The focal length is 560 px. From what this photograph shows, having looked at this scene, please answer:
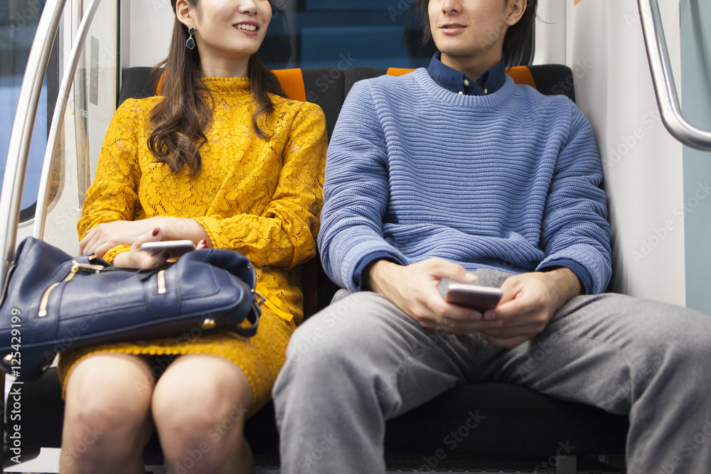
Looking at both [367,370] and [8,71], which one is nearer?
[367,370]

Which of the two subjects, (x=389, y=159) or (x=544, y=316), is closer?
(x=544, y=316)

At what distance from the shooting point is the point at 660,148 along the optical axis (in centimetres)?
121

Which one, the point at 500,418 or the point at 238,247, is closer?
the point at 500,418

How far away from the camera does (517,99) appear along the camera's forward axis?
1459 millimetres

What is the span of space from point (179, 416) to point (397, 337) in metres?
0.38

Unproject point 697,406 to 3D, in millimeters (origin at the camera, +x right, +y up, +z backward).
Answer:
(526, -260, -856)

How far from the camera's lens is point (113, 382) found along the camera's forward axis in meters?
0.92

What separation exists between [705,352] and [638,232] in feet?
1.47

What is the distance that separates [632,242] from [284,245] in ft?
2.67

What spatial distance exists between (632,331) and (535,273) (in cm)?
20

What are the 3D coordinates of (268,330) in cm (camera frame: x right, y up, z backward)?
(-18, -19, -113)

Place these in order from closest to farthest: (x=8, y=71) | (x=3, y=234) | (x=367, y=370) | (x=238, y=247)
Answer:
(x=367, y=370) → (x=3, y=234) → (x=238, y=247) → (x=8, y=71)

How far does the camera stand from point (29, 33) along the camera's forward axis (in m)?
2.04

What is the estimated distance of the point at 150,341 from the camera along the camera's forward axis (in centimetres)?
102

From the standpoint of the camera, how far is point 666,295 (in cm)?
120

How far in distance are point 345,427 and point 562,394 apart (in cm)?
43

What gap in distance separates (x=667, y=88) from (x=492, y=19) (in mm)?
566

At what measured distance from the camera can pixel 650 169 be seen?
1246 mm

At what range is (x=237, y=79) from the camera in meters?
1.57

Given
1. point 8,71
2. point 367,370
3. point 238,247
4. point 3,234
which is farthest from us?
point 8,71

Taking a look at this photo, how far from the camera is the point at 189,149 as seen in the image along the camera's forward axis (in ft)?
4.53

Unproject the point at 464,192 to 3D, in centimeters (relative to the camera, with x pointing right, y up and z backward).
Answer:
(26, 10, -130)
